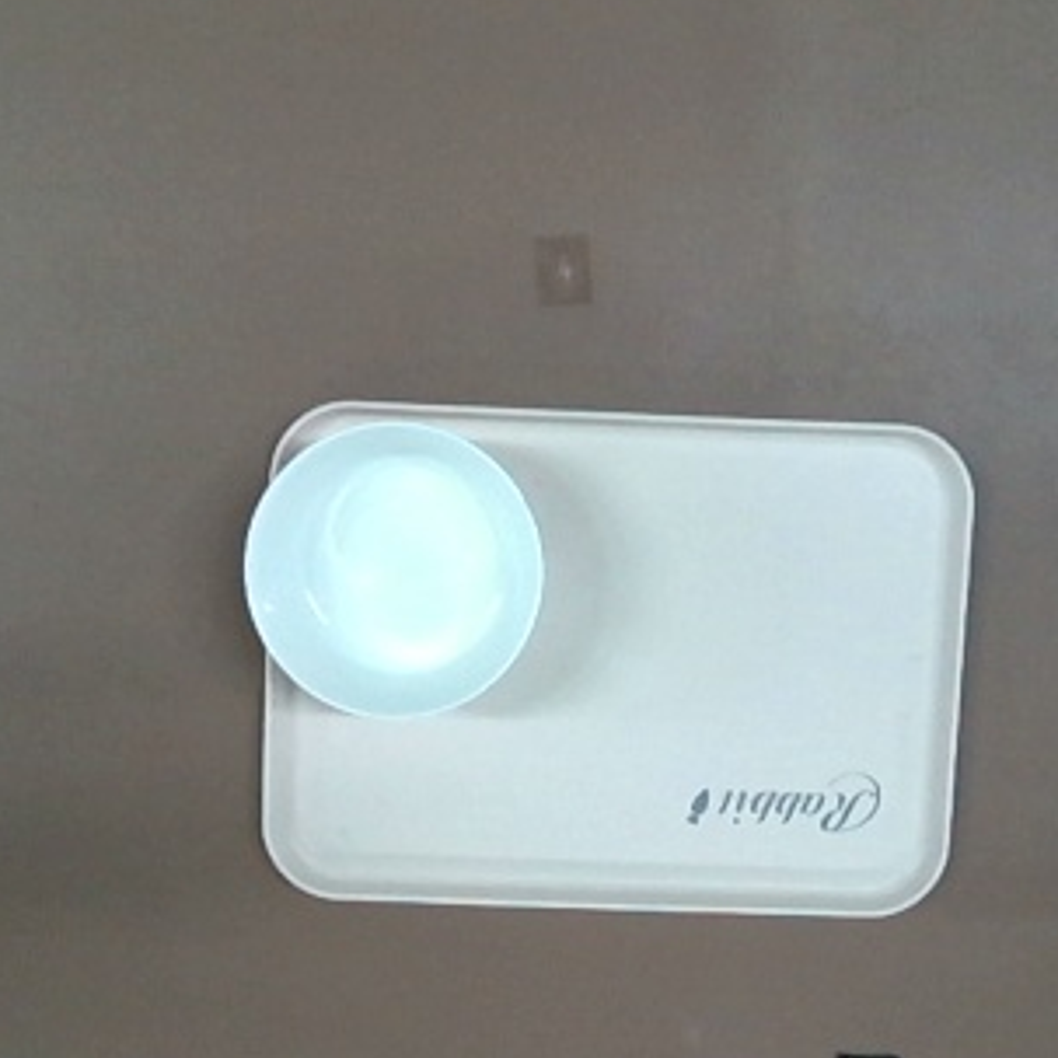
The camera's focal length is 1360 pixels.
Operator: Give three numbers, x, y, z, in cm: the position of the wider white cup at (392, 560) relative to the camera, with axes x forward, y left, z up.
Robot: (57.6, 5.6, 0.6)
